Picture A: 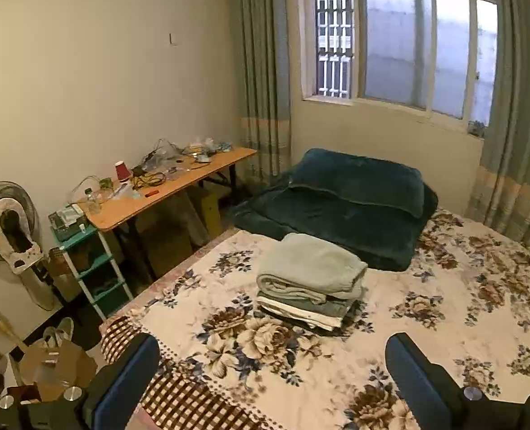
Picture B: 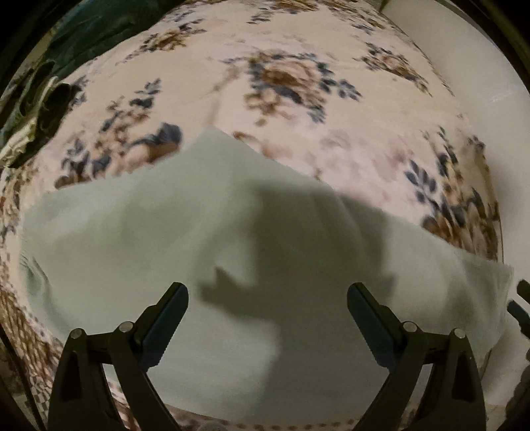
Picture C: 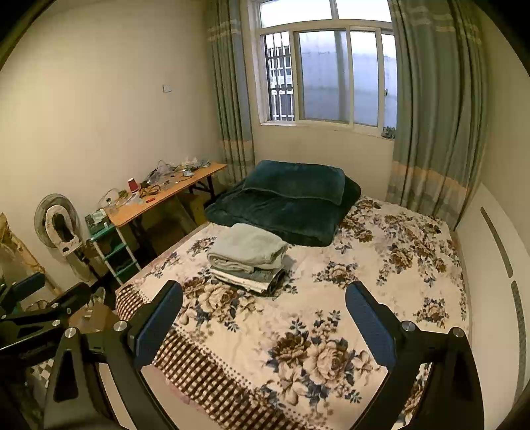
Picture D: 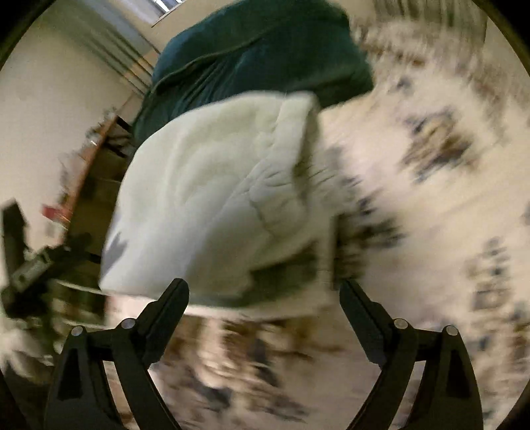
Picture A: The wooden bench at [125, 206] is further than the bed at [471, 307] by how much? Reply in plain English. It's 0.49 m deeper.
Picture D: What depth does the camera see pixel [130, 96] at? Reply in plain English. 1.24 m, roughly.
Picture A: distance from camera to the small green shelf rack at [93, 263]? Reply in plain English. Approximately 1.33 m.
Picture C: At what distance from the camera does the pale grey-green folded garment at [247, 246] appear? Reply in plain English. Maybe 0.94 m.
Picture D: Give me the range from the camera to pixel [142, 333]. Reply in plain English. I'd say 0.06 m.
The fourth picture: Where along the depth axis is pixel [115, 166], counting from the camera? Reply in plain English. Maybe 1.08 m.
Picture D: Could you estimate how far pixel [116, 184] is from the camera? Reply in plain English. Estimated at 1.08 m.
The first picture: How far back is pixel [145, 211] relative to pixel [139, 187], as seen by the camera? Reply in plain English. Approximately 0.47 m.
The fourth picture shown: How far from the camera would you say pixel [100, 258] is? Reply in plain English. 0.91 m, roughly.
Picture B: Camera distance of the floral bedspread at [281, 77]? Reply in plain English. Approximately 0.25 m.
